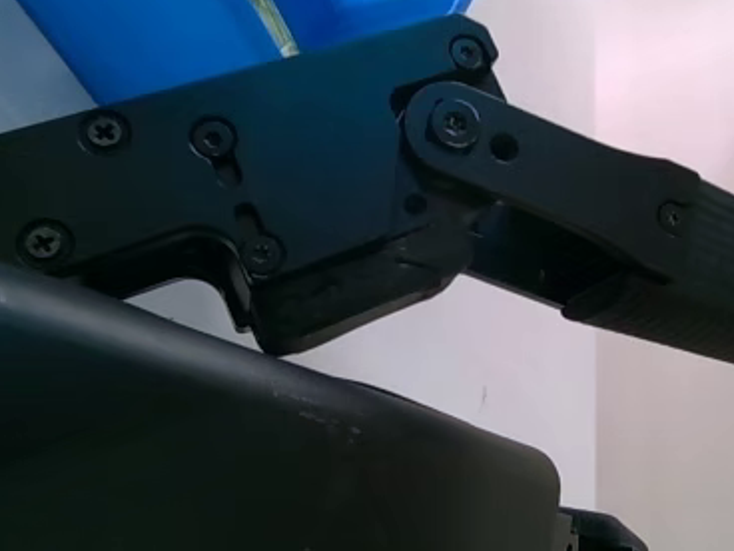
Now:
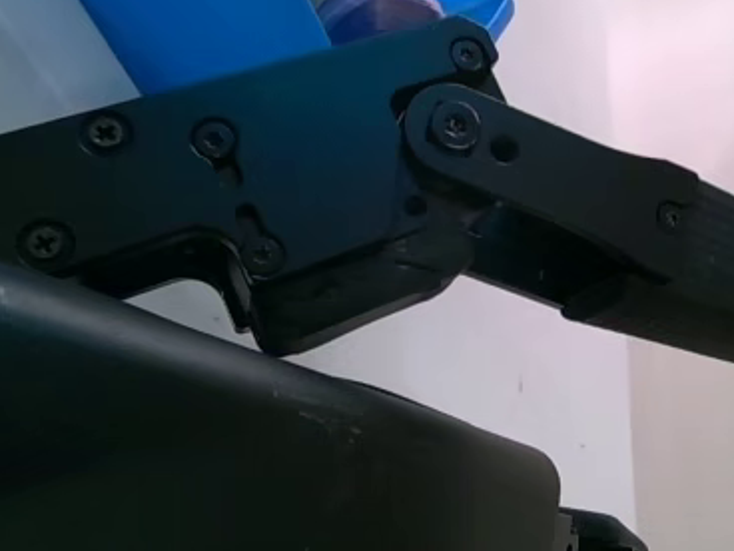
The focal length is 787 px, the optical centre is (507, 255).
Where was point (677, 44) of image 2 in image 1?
[667, 63]
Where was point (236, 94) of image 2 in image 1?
on the gripper
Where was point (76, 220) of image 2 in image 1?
on the gripper
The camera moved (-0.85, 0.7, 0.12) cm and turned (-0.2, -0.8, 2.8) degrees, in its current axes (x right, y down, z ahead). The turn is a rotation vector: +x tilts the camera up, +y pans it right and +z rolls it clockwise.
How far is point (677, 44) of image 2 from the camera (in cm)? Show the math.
Same point in image 1: (667, 63)
Lens distortion: small
With the camera's turn undone = (667, 63) rotated by (0.2, 0.8, -2.8) degrees = (669, 52)
Parallax in x = 669 - 677 = -8 px, too small to triangulate
Depth ≈ 81.7 cm
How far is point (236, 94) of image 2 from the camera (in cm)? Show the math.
Same point in image 1: it moves with the camera, so can't triangulate
Depth ≈ 7.9 cm
